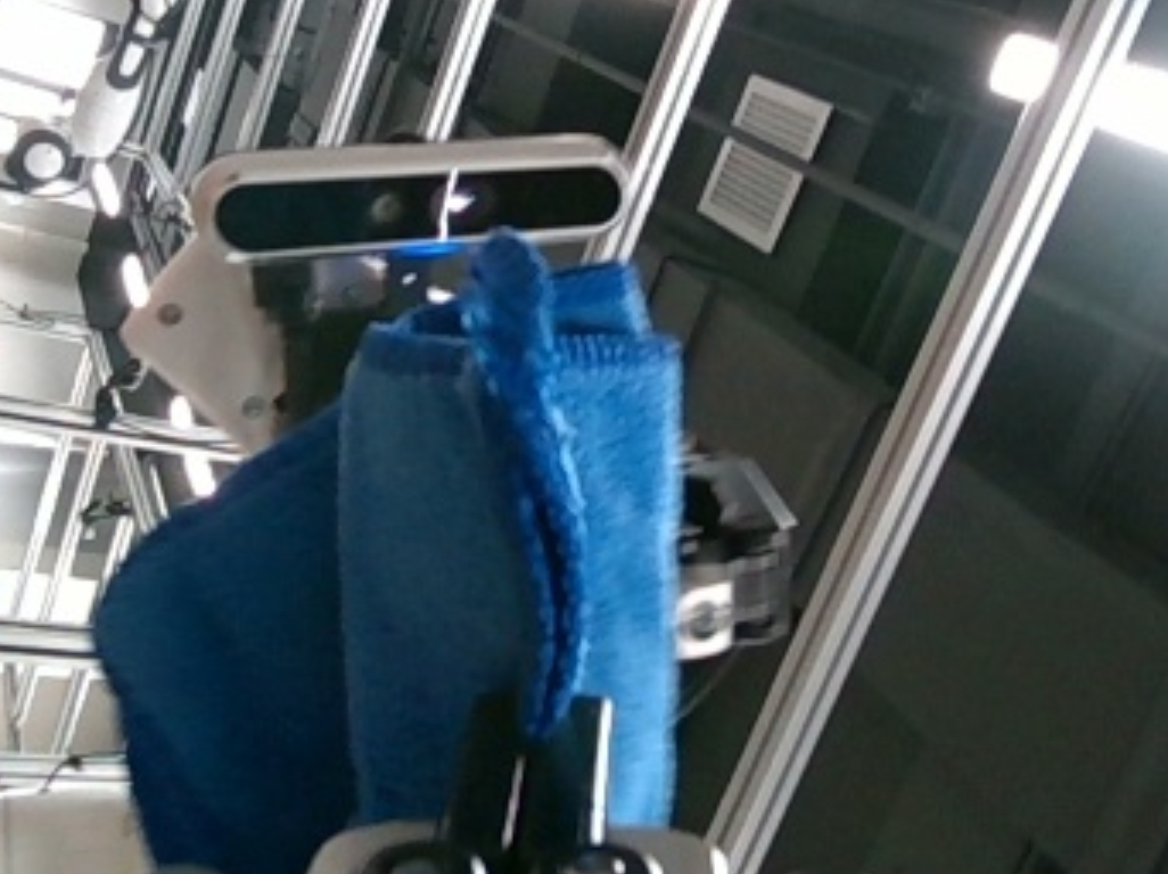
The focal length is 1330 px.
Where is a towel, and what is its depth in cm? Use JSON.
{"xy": [459, 537], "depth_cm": 15.9}
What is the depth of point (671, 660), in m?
0.19
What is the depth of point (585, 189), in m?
0.37
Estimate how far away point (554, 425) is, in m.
0.16
